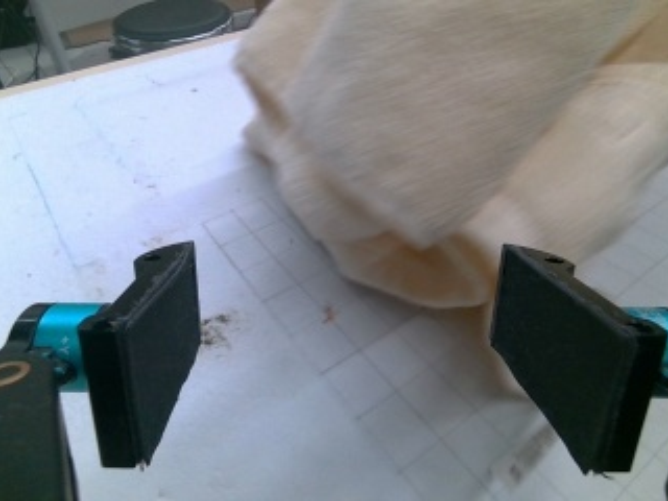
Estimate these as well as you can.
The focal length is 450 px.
need distance point (x=132, y=197) to point (x=124, y=241)
1) 2 centimetres
2) 4 centimetres
2
need distance point (x=412, y=76) to point (x=1, y=149)
1) 32 centimetres
2) 49 centimetres
1
need distance point (x=170, y=161) to point (x=579, y=251)
1) 25 centimetres
2) 6 centimetres
3) 13 centimetres
4) 3 centimetres
1
Estimate depth: point (x=132, y=197).
1) 27 centimetres
2) 43 centimetres
1
How far does point (x=412, y=76) lie from the point of view of this shot?
1) 32 centimetres
2) 8 centimetres
3) 16 centimetres
3
